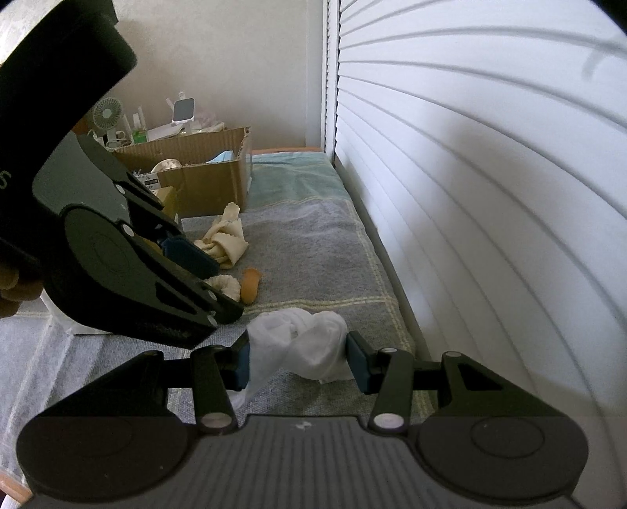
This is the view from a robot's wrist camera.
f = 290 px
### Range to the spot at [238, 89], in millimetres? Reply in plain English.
From the lens, the spot at [238, 89] is about 839 millimetres away.

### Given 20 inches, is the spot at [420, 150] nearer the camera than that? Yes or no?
Yes.

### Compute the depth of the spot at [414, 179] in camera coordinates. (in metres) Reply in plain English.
The spot at [414, 179] has a depth from the camera of 0.203 metres.

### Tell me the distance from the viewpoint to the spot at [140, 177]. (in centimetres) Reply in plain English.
The spot at [140, 177] is at a depth of 27.0 centimetres.

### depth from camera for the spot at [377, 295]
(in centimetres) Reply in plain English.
The z-distance from the camera to the spot at [377, 295] is 22.0 centimetres.

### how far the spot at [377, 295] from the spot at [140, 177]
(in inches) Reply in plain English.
As the crow flies, the spot at [377, 295] to the spot at [140, 177] is 10.5 inches.

